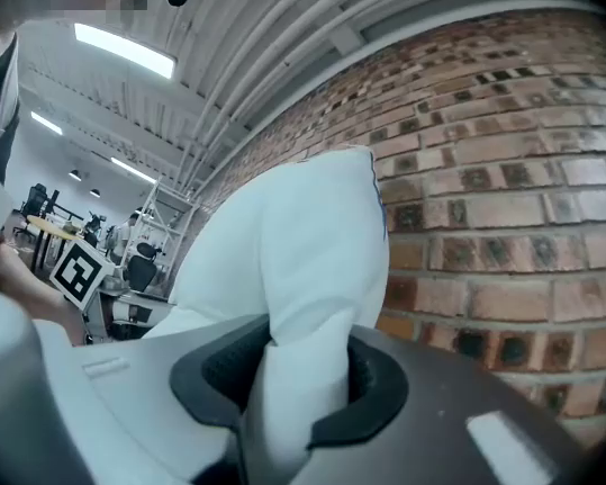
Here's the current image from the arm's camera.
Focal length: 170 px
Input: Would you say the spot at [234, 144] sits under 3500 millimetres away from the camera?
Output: Yes.
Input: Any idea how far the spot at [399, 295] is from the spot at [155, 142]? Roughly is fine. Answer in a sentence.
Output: The real-world distance between the spot at [399, 295] and the spot at [155, 142] is approximately 3958 millimetres.
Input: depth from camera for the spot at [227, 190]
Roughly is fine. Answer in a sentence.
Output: The spot at [227, 190] sits 1173 millimetres from the camera.
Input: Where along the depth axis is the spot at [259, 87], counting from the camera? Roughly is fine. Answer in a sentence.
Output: From the lens, the spot at [259, 87] is about 968 millimetres away.
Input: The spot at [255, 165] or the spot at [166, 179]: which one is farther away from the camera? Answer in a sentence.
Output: Of the spot at [255, 165] and the spot at [166, 179], the one with the larger depth is the spot at [166, 179].
